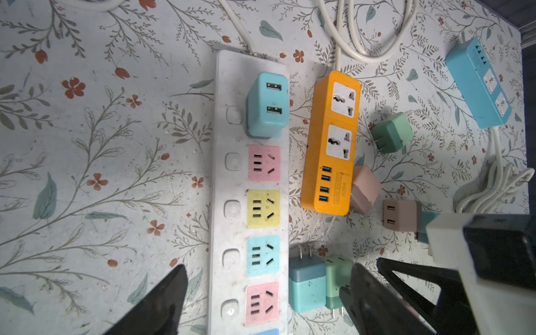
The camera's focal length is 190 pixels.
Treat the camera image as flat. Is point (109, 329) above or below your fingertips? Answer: In the camera image, point (109, 329) is below the fingertips.
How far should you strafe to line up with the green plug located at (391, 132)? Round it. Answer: 17 cm to the right, approximately.
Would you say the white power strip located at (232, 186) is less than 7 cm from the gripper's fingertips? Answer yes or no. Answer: No
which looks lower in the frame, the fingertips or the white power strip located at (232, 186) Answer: In the frame, the fingertips appear lower than the white power strip located at (232, 186).
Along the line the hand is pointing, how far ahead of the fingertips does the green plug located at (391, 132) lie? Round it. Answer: It's 19 cm.
